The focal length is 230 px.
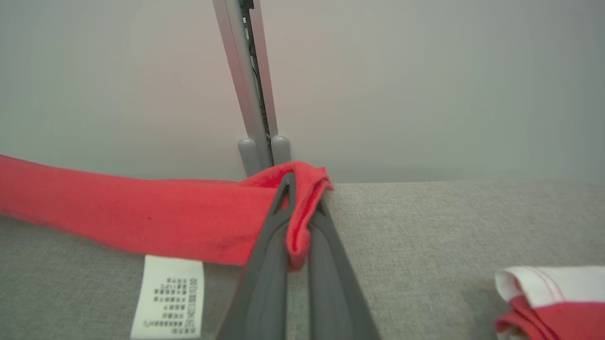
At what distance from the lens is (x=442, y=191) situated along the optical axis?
0.738 feet

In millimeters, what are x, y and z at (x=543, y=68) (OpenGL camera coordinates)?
(400, 162, -361)

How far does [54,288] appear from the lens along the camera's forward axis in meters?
0.158

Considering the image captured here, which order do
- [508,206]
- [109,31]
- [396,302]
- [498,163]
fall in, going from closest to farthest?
1. [396,302]
2. [508,206]
3. [109,31]
4. [498,163]

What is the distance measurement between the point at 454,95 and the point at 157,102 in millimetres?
554

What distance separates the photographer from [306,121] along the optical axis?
464 mm

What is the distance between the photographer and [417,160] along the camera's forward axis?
0.507 meters

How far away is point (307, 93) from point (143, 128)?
356 mm

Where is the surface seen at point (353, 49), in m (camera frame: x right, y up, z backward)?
(0.084, 0.189, -0.371)

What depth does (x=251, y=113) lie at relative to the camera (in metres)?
0.456

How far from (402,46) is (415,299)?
362mm

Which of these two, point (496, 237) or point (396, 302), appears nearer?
point (396, 302)

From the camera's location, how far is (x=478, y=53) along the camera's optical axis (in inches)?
14.11

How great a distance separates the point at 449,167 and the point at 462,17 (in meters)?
0.303

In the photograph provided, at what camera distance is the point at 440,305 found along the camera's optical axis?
0.139 meters

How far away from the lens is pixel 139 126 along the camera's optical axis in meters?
0.483

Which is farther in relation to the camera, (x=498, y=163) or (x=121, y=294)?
(x=498, y=163)

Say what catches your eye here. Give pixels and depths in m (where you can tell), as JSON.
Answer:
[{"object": "metal post", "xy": [251, 95], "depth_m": 0.435}, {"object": "garment", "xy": [142, 216]}, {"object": "white care label", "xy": [167, 295]}]
